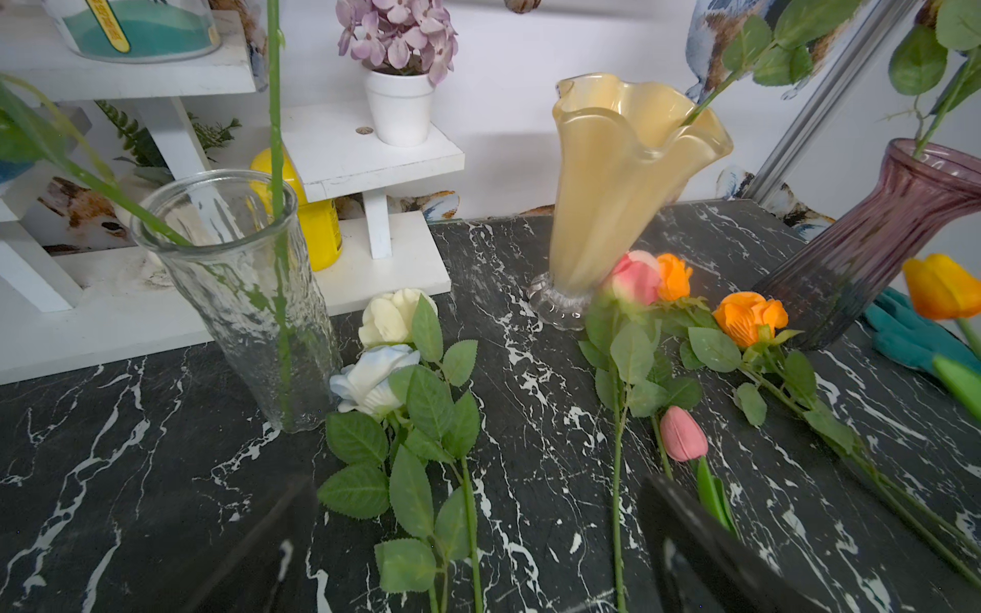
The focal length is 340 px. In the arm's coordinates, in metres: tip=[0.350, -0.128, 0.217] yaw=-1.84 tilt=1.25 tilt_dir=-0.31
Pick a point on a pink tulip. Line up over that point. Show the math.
Pink tulip: at (686, 443)
Going straight down, the gripper lands at: (444, 593)
Gap right in the image ≈ 0.207 m
Gap up in the image ≈ 0.096 m
Image right, in the arm's axes = (cos(yaw), sin(yaw)) = (cos(-1.84), sin(-1.84)) = (-0.266, -0.964)
Image up, in the arm's axes = (-sin(yaw), cos(yaw)) = (0.964, -0.266)
Move = gap right × image right + gap up × image up = 0.207 × (-0.266, -0.964) + 0.096 × (0.964, -0.266) = (0.037, -0.225) m
Goal = tip + move = (0.350, -0.128) + (0.037, -0.225) = (0.387, -0.353) m
Length of the move = √(0.037² + (-0.225)²) = 0.228 m
Already lined up (within 0.02 m)? 0.228 ≥ 0.02, so no
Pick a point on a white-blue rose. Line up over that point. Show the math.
White-blue rose: at (359, 384)
Going straight down, the gripper lands at: (444, 593)
Gap right in the image ≈ -0.082 m
Gap up in the image ≈ 0.123 m
Image right, in the arm's axes = (cos(yaw), sin(yaw)) = (cos(-1.84), sin(-1.84)) = (-0.266, -0.964)
Image up, in the arm's axes = (-sin(yaw), cos(yaw)) = (0.964, -0.266)
Move = gap right × image right + gap up × image up = -0.082 × (-0.266, -0.964) + 0.123 × (0.964, -0.266) = (0.140, 0.046) m
Goal = tip + move = (0.350, -0.128) + (0.140, 0.046) = (0.490, -0.082) m
Length of the move = √(0.140² + 0.046²) = 0.147 m
Already lined up (within 0.02 m)? 0.147 ≥ 0.02, so no
